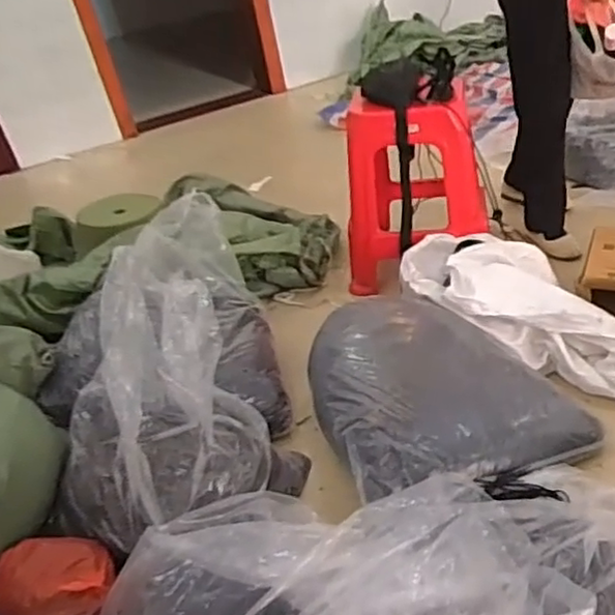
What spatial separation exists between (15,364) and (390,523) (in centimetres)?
70.8

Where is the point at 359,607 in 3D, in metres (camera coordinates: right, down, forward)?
(0.069, 0.405, 0.868)

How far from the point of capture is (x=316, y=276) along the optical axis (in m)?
2.003

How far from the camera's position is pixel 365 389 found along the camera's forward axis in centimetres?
126.1

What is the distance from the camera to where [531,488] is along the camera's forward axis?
109.4 cm

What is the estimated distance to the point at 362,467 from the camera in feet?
3.661

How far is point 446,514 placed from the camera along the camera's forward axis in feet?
3.280

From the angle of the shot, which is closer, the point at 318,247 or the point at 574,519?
the point at 574,519

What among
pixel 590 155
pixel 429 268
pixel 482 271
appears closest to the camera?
pixel 482 271

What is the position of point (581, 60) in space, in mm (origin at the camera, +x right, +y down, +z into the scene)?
(724, -647, 1767)

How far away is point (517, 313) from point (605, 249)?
0.416 m

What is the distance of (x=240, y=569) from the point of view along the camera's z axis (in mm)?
942

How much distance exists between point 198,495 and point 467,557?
0.480 m

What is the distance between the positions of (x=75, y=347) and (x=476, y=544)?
2.946ft

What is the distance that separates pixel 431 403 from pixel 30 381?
2.373 feet

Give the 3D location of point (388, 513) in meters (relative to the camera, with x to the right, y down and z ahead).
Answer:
(0.125, 0.318, 1.003)

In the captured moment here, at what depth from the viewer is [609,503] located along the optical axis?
1029 mm

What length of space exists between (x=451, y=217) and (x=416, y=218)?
553mm

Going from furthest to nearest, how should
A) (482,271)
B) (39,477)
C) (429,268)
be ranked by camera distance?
(429,268) → (482,271) → (39,477)

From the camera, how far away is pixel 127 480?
1156mm

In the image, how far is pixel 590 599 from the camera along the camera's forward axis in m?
0.723

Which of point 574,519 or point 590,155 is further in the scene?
point 590,155

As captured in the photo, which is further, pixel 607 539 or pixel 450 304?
pixel 450 304
